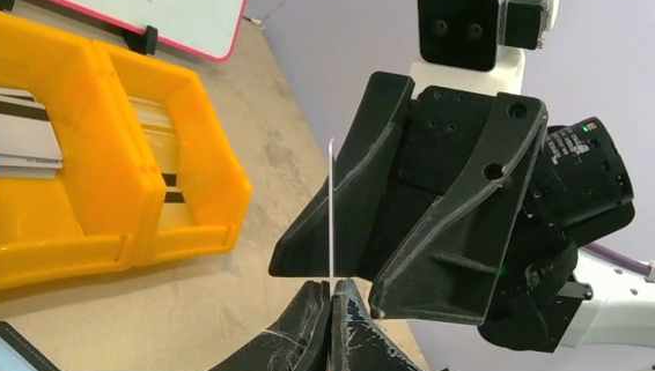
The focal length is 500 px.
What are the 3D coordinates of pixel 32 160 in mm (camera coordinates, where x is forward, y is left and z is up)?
(384, 220, 19)

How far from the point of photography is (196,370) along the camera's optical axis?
0.416m

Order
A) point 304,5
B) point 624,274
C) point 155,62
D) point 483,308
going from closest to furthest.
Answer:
point 483,308, point 624,274, point 155,62, point 304,5

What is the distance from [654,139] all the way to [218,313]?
23.46 inches

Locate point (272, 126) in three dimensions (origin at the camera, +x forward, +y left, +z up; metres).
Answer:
(0.777, 0.083, 0.090)

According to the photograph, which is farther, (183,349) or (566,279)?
(183,349)

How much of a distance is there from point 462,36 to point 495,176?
83 mm

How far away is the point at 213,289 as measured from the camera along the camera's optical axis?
0.483m

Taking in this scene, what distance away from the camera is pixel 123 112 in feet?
1.287

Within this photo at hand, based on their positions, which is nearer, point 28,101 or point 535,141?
point 535,141

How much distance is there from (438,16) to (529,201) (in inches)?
4.72

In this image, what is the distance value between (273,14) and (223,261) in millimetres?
612

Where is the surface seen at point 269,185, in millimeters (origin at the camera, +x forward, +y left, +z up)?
(672, 77, -1)

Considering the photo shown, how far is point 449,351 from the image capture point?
0.784m

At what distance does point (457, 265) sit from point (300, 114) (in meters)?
0.717

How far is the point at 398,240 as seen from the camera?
0.760 feet

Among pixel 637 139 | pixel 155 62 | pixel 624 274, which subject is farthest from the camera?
pixel 637 139

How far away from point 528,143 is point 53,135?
1.195 ft

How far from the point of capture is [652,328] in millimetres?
327

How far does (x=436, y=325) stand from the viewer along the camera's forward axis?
79.5 centimetres

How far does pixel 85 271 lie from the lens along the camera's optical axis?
0.348 m

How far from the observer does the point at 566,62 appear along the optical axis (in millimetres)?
702

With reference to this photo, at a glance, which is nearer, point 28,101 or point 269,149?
point 28,101
